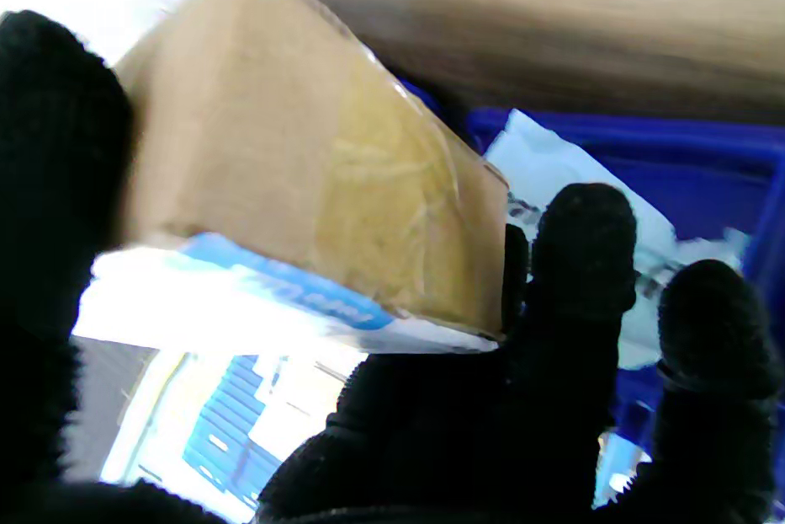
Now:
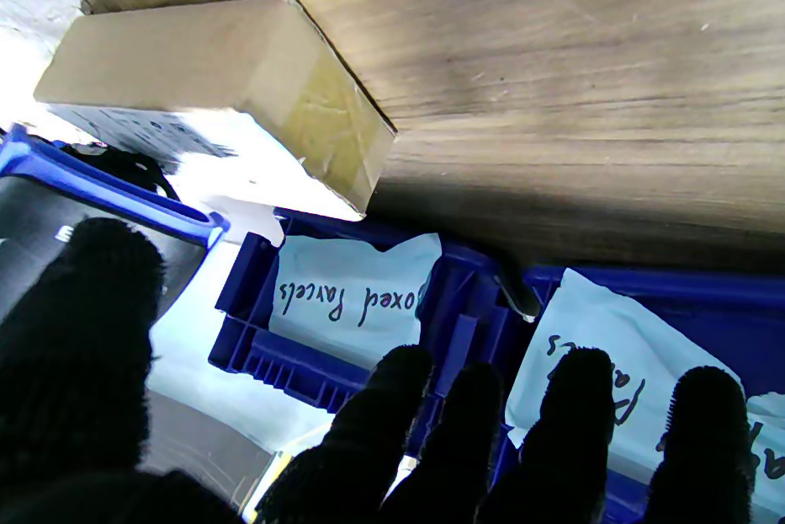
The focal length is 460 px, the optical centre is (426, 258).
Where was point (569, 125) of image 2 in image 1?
out of view
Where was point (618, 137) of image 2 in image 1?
out of view
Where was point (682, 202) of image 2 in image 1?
[665, 20]
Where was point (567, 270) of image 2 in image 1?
[514, 112]
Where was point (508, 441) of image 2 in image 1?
hidden
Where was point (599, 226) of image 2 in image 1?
[563, 57]
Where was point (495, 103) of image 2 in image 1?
out of view
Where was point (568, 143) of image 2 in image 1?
out of view
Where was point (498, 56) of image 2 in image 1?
out of view
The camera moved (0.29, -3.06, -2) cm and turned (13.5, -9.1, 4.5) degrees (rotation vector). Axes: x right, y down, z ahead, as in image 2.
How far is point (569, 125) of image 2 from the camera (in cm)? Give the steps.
Match in image 1: out of view, so can't triangulate
Estimated depth ≈ 15.9 cm
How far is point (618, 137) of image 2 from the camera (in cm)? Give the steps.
Match in image 1: out of view, so can't triangulate
Estimated depth ≈ 15.6 cm
